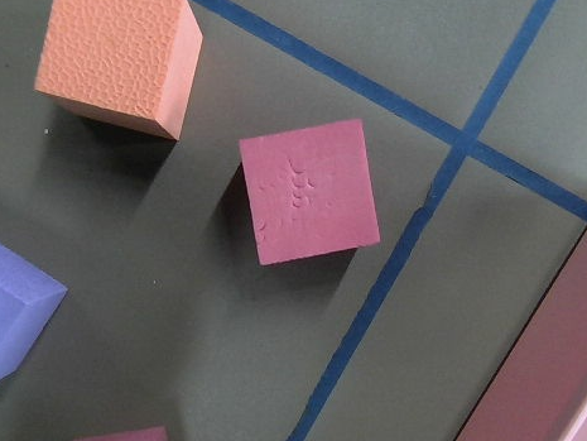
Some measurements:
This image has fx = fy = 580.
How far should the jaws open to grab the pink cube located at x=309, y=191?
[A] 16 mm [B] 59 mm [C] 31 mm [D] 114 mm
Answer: [B] 59 mm
